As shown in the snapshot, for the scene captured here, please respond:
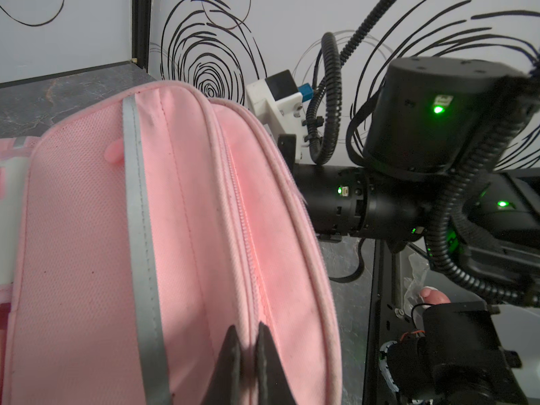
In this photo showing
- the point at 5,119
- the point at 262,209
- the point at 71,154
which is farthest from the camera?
the point at 5,119

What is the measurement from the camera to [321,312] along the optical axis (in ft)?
0.32

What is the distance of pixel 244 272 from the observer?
3.50 inches

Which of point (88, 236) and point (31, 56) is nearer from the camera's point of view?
point (88, 236)

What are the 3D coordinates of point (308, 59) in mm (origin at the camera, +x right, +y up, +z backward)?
(74, 264, -458)

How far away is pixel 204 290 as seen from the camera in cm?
9.6

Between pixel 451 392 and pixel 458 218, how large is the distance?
0.21 metres

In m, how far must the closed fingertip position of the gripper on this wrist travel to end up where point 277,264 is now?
0.03

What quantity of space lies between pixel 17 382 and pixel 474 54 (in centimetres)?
59.9

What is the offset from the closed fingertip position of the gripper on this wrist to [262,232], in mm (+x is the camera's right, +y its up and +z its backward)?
(6, 39, -14)

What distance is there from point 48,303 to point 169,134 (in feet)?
0.37

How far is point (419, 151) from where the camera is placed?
0.14 meters

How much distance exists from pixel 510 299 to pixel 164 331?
0.20m

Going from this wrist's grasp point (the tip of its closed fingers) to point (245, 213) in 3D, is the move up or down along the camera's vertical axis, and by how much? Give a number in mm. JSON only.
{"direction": "up", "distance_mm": 47}

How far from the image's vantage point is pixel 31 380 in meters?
0.10

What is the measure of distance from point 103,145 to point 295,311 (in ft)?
0.48

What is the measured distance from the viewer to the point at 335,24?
16.38 inches

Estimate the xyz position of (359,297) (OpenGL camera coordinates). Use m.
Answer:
(0.154, -0.157, -0.410)

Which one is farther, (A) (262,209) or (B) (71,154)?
(B) (71,154)

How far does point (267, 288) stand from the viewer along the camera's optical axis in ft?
0.32

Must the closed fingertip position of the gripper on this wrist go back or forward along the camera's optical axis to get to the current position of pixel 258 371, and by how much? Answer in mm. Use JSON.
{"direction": "back", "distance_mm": 22}

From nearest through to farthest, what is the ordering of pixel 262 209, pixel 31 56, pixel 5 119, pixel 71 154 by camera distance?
pixel 262 209 < pixel 71 154 < pixel 5 119 < pixel 31 56

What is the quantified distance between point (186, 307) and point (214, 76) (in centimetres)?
57.4

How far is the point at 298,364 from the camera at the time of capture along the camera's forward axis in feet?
0.30

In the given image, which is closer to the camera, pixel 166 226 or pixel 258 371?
pixel 258 371

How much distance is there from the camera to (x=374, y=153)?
0.535 feet

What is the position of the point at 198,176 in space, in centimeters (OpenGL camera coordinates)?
(-3.6, 1.2, -11.0)
